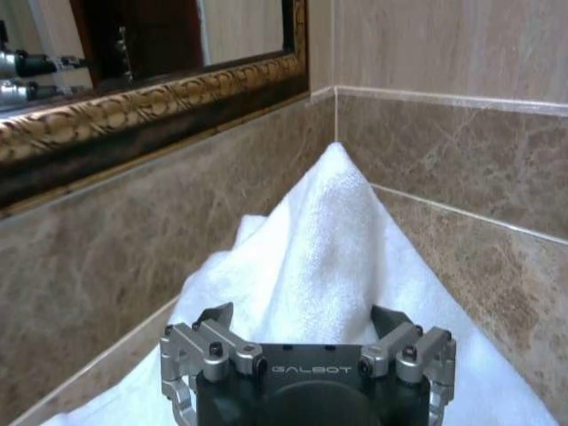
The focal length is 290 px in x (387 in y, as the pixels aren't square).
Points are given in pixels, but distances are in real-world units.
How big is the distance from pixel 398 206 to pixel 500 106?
0.15m

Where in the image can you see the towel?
[328,257]

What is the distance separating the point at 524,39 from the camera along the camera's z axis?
1.060ft

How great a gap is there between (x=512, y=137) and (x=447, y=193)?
89mm

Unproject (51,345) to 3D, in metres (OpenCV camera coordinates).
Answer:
(-0.179, 0.073, 0.211)

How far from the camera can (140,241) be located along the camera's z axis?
250 millimetres

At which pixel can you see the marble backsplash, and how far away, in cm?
(461, 150), 38.0 cm

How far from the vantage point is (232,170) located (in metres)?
0.32

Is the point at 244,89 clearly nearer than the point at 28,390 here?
No

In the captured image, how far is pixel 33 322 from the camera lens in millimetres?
200

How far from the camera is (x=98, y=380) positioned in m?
0.24

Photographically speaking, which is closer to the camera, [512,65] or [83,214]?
[83,214]

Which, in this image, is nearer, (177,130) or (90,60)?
(177,130)

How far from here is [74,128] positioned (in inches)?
7.66

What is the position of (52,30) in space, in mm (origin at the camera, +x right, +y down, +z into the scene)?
(-947, -547, 1128)

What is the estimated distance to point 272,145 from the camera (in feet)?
1.18

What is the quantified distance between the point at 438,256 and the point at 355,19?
283mm

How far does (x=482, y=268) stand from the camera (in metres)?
0.32

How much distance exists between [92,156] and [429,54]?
0.40 meters
